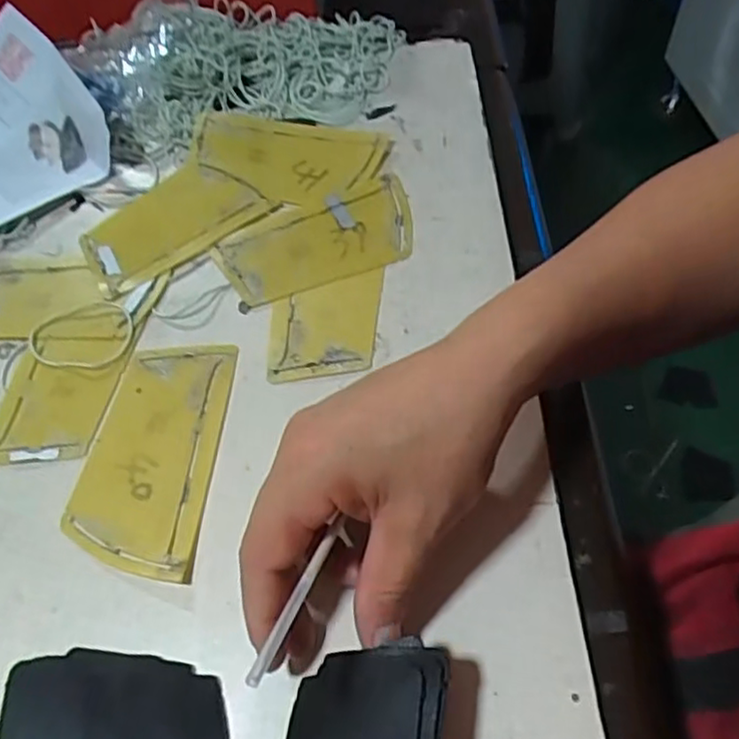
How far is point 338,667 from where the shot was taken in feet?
0.848

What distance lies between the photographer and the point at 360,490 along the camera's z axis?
9.53 inches

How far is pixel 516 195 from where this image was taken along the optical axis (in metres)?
0.418

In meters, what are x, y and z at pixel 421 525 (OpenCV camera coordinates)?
(0.019, 0.057, 0.244)

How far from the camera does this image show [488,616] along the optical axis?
279 mm

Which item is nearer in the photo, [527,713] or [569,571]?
[527,713]

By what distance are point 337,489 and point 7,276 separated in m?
0.271

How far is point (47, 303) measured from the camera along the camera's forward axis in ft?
1.249

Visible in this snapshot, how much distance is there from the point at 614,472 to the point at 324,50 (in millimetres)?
865

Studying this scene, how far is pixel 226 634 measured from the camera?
0.921 ft

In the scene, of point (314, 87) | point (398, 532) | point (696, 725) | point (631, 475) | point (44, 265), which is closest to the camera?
point (398, 532)

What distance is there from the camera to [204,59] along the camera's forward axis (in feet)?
1.533

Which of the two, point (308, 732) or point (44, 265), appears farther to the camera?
point (44, 265)

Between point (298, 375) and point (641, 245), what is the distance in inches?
6.85

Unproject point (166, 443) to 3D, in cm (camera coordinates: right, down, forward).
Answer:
(-10.0, 3.7, 33.1)

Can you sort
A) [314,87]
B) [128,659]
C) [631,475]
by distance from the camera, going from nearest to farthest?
1. [128,659]
2. [314,87]
3. [631,475]

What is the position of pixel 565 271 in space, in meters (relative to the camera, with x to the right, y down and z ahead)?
(0.083, -0.042, 0.285)

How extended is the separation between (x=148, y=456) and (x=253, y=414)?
55 mm

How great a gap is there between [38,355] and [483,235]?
10.05 inches

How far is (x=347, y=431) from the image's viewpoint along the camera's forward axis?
24.3 cm

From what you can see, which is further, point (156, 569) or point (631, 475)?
point (631, 475)

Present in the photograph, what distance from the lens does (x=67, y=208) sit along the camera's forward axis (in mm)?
422

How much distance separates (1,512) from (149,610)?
3.55 inches
